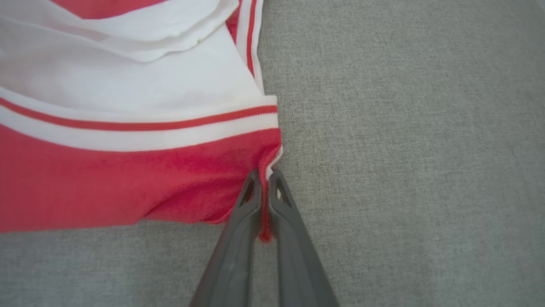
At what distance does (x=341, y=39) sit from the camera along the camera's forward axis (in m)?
0.139

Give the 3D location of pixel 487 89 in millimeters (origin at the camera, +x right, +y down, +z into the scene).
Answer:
(149, -43, 138)

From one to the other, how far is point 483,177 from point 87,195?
0.685 ft

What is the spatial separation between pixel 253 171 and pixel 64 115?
9.7 centimetres

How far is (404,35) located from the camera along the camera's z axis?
0.146 metres

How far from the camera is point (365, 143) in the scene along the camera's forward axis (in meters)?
0.116

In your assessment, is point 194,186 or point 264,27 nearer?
point 194,186

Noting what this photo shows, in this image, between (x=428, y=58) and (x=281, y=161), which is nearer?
(x=281, y=161)

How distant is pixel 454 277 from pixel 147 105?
7.06 inches

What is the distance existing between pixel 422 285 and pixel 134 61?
19.0 cm

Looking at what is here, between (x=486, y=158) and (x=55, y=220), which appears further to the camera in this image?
(x=486, y=158)

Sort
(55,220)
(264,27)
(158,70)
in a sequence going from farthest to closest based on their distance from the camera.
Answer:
(264,27) → (158,70) → (55,220)

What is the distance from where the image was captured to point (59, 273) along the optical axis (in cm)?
8.9

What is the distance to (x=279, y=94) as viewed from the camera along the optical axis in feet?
0.397

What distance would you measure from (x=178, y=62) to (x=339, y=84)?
0.308 feet

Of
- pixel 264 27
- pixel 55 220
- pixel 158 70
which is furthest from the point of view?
pixel 264 27

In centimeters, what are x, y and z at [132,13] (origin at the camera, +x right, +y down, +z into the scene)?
(-8.3, -8.2, 12.0)

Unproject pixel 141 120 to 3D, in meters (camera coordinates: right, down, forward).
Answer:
(-0.064, -0.015, 0.103)

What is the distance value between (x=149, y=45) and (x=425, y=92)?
167 mm

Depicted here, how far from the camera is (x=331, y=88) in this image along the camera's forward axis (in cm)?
12.5

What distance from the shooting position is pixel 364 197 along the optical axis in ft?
0.353

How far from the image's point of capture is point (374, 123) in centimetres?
12.0

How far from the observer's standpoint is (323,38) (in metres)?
0.138
